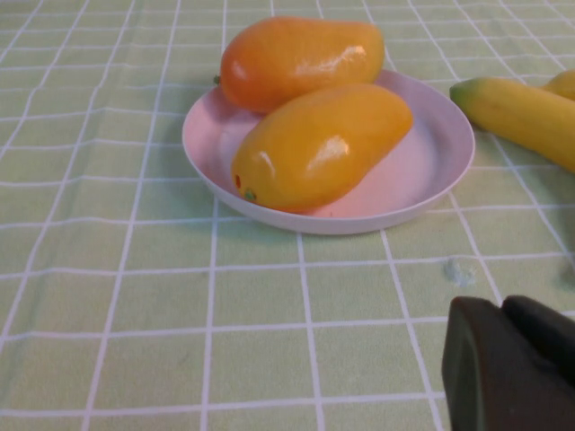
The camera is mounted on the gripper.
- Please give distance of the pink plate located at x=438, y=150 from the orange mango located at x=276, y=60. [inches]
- 4.9 inches
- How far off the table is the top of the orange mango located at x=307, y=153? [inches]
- 2.3 inches
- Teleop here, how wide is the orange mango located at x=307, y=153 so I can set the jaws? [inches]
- 2.5 inches
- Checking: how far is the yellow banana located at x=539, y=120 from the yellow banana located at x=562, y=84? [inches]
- 2.7 inches
